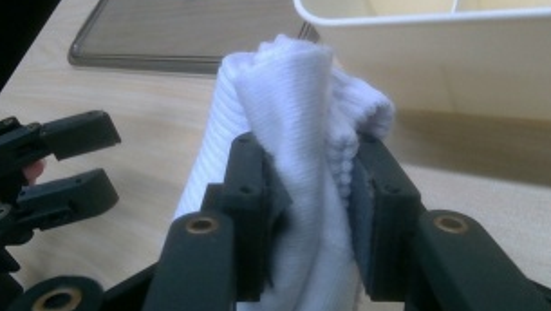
Need to know if the spot at column 463, row 293 is further from the camera than the spot at column 130, row 223.
Nope
Need to know if the spot at column 107, row 263 is further from the camera than the spot at column 85, row 196.
Yep
Need to know if the spot at column 174, row 82 is further from the camera than the spot at column 535, row 250.
Yep
Camera distance of the spot at column 69, row 266? Answer in centimeters.
Roughly 27.0 cm.
What distance is there between the spot at column 107, row 263 and the spot at column 130, row 223? Answer in centimeters.
It's about 2.9 cm.
How far are the spot at column 69, row 266 and the spot at column 463, row 293 from each other? Answer in centimeters.
Close to 27.9 cm.
How far from the spot at column 85, row 196 is the spot at column 535, row 250? Answer in centimeters.
Roughly 19.3 cm.
